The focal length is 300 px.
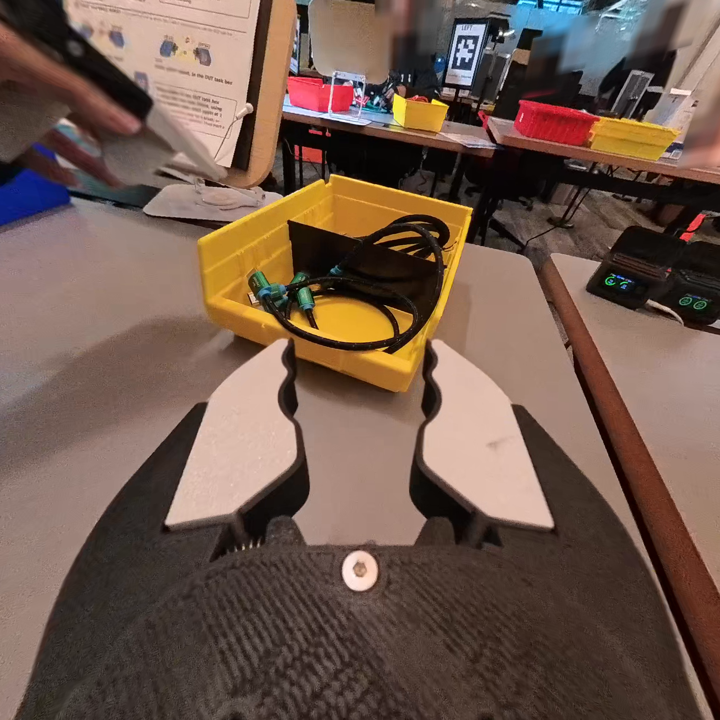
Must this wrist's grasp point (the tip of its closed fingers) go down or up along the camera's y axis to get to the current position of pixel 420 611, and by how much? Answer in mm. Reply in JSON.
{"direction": "down", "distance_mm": 46}

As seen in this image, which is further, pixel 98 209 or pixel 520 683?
pixel 98 209

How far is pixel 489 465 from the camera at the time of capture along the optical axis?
7.2cm

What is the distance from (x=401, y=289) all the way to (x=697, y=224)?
324.6 centimetres

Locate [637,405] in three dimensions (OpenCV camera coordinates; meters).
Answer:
(0.278, 0.045, 0.303)

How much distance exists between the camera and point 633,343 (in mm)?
380

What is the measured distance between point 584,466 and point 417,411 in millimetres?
150

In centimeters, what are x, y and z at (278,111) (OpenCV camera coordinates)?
(-10.4, -31.7, 38.4)

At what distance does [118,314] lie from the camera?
1.076ft

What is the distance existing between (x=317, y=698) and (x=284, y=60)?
0.53 meters

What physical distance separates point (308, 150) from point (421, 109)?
2.15m

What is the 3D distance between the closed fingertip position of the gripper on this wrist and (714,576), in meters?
0.28

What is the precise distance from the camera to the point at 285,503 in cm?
7.2

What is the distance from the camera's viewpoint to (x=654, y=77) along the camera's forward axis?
2.80 m

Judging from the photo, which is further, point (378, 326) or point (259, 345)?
point (378, 326)

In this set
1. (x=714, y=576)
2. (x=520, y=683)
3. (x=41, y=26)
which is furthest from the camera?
(x=714, y=576)

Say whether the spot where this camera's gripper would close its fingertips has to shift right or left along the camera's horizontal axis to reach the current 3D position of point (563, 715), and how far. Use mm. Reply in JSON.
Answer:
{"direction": "right", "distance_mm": 25}

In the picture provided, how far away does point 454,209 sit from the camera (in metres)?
0.42

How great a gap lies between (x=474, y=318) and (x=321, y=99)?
5.400ft

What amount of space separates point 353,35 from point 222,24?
1.25 metres

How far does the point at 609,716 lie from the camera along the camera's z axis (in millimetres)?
37

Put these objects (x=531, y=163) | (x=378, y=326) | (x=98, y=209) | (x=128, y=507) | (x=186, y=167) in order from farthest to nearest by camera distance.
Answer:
1. (x=531, y=163)
2. (x=98, y=209)
3. (x=186, y=167)
4. (x=378, y=326)
5. (x=128, y=507)

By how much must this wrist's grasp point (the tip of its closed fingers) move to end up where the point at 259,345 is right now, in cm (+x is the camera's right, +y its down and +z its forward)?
(-10.7, -0.8, 17.6)

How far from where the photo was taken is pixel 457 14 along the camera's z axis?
15.078 ft

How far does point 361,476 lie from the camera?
0.23 metres

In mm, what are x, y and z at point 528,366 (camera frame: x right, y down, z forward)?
(195, 8, 348)

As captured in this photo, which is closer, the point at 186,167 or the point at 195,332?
the point at 195,332
